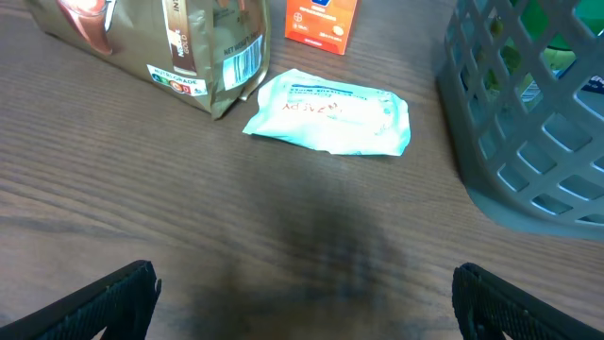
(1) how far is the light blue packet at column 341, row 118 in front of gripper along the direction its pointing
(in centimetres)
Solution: The light blue packet at column 341, row 118: 15.7 centimetres.
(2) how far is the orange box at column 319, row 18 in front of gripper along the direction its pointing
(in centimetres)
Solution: The orange box at column 319, row 18: 26.6 centimetres.
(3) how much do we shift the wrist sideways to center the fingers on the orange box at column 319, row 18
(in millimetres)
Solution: That's 15 millimetres to the right.
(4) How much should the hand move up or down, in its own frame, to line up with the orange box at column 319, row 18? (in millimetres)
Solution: Move the gripper 75 millimetres up.
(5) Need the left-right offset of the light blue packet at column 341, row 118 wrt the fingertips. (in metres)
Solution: Close to 0.028 metres to the right.
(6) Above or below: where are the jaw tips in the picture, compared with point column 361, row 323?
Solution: In the picture, the jaw tips are above point column 361, row 323.
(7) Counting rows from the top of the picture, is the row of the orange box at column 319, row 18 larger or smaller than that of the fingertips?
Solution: The row number is smaller for the orange box at column 319, row 18.
